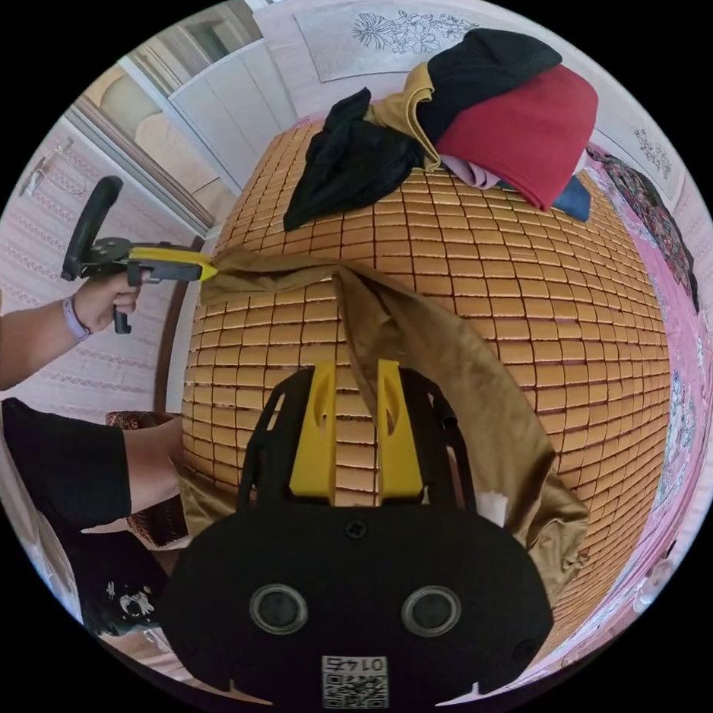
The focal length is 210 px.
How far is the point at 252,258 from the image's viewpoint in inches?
9.78

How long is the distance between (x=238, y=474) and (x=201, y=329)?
20.0 centimetres

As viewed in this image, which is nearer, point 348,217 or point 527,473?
point 527,473

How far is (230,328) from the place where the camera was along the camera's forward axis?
0.793 feet

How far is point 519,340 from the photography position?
0.577 feet

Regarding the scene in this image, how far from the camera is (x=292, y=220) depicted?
25.1cm

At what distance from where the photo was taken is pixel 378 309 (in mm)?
203

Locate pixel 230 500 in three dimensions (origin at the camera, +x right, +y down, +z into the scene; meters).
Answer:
(-0.149, 0.168, 0.191)

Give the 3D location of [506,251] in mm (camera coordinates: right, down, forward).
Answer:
(174, -122, 195)

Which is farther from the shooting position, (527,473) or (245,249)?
(245,249)

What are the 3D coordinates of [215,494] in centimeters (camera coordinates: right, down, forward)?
(-17.2, 16.6, 19.2)

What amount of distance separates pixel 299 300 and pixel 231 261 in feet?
0.444

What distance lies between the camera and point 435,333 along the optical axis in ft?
0.624

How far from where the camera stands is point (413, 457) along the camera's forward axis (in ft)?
0.217

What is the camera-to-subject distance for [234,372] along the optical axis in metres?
0.225

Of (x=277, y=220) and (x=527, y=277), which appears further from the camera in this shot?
(x=277, y=220)

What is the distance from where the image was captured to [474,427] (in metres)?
0.169

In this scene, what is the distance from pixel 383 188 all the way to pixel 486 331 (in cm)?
21.8

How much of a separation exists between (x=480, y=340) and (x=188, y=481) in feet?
1.234

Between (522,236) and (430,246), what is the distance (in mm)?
131

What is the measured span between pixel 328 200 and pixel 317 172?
6.7 cm
